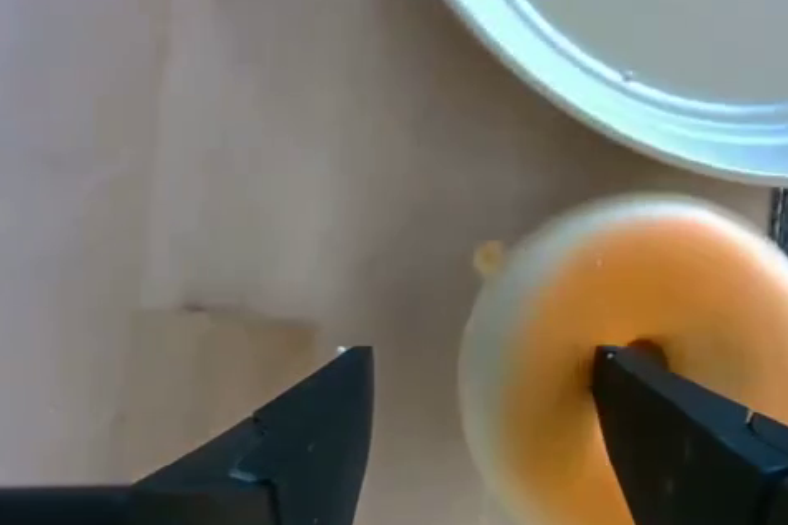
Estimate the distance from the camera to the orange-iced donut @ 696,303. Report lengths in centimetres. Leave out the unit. 10.7
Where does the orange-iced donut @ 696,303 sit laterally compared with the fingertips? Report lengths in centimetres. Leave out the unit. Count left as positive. -4.0
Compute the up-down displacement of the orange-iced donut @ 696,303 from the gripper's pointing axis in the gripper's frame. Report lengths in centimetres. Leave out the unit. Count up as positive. 1.4
